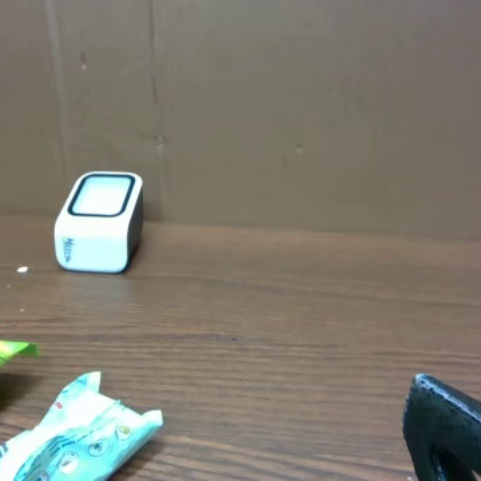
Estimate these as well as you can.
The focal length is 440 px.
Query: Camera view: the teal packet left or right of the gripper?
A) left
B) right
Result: A
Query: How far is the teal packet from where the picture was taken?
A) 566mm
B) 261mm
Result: B
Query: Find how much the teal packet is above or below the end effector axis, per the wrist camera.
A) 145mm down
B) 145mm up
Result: A
